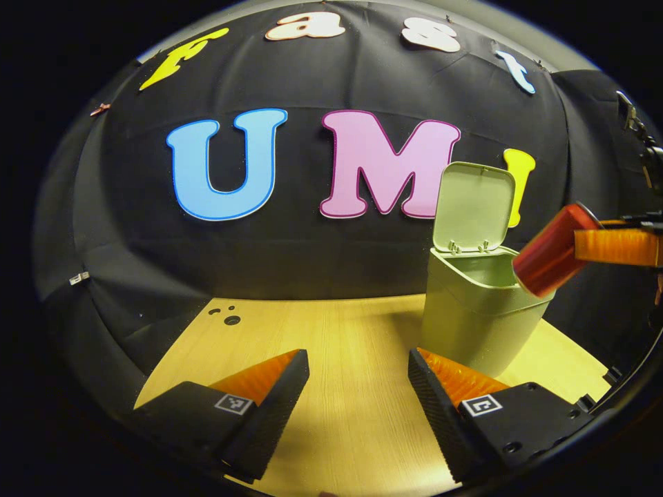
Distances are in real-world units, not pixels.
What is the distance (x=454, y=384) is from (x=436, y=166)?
54.9 cm

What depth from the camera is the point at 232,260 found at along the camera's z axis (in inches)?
23.20

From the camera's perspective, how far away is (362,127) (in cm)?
43.3

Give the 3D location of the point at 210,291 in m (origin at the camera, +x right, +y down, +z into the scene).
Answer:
(-0.406, 0.157, 0.648)

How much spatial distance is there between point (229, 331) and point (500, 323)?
0.650 meters

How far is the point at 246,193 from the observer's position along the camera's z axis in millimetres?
488

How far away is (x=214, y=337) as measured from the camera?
1.722 ft

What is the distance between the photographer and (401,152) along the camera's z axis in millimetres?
463

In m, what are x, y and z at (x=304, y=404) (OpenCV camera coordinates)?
(-0.063, 0.333, 0.320)

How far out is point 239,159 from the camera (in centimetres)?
44.7

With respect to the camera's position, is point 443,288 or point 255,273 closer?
point 443,288

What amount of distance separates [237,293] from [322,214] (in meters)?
0.398

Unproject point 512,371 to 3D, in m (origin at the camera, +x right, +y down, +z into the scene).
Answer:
(0.398, 0.315, 0.293)

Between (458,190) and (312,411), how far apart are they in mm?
547

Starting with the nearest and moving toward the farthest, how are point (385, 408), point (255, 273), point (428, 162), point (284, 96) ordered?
point (385, 408) → point (284, 96) → point (428, 162) → point (255, 273)

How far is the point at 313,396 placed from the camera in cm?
34.1

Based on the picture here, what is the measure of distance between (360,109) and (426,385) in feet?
1.828

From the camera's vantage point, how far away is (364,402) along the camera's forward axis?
31.7cm

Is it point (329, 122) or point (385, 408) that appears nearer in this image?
point (385, 408)

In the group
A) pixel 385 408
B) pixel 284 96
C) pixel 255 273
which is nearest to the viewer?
pixel 385 408

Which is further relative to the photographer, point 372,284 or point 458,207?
point 372,284

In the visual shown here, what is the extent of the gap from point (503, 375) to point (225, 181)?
0.817m

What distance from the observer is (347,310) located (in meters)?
0.649
